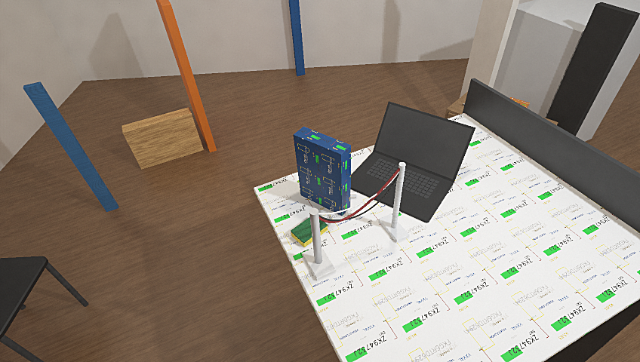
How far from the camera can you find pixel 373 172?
4.841 feet

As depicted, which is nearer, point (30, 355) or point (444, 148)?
point (444, 148)

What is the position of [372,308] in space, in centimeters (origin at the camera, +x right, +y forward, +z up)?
(15.3, 106.9, -37.1)

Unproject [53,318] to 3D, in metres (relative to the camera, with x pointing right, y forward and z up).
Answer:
(-1.545, 2.126, -0.800)

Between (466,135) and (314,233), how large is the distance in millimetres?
715

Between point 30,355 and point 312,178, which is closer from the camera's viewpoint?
point 312,178

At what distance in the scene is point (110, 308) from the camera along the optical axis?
7.064ft

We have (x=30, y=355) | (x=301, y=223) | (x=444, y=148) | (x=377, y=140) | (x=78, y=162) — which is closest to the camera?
(x=301, y=223)

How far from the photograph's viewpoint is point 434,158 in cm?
143.9

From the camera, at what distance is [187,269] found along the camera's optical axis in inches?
91.50

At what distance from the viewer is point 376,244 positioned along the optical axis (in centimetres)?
123.2

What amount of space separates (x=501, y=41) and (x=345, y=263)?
1.919 meters

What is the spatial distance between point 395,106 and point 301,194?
529mm

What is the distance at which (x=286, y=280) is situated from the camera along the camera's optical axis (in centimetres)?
223.2

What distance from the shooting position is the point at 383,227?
1.282 m

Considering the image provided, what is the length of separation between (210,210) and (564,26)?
2582 mm

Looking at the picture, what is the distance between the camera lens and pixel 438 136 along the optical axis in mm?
1420

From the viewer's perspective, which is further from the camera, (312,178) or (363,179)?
(363,179)

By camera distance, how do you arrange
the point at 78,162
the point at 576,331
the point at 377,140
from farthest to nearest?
the point at 78,162, the point at 377,140, the point at 576,331

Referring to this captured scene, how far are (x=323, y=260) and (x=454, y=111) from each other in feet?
5.555

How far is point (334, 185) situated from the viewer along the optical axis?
49.08 inches

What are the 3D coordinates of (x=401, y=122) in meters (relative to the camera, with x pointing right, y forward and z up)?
(0.330, 1.491, 0.238)

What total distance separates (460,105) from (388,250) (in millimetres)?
1629
